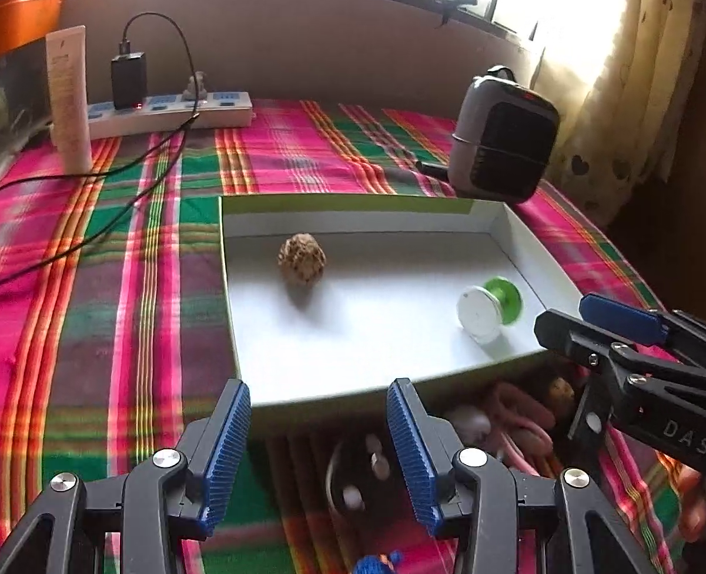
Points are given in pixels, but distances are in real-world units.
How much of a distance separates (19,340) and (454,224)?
13.03 inches

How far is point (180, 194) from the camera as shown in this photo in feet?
0.867

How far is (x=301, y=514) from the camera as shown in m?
0.131

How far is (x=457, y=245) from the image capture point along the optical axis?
0.967 ft

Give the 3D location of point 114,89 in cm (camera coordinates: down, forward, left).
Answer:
(-23.5, 30.8, 27.0)

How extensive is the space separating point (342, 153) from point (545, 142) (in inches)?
8.87

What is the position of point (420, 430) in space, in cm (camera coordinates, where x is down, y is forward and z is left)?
(3.6, 8.6, -1.8)

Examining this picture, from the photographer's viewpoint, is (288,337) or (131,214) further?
(131,214)

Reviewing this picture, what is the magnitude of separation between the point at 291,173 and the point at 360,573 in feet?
1.019

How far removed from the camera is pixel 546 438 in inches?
6.50

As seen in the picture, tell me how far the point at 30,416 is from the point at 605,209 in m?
1.114

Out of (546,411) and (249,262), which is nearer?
(546,411)

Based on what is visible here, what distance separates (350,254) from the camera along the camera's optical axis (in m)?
0.254

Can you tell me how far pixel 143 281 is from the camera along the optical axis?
19.7 cm

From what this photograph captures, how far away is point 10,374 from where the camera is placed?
12.7 cm

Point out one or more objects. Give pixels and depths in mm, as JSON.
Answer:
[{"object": "white power strip", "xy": [171, 111], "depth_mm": 341}, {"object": "walnut", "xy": [301, 259], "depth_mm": 204}, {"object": "tall cream tube", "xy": [70, 99], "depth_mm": 212}, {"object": "tray", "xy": [524, 234], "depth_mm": 282}, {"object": "plaid cloth", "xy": [54, 337], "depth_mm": 152}]

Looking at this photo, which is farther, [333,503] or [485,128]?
[485,128]

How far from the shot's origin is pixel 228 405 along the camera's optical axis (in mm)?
101
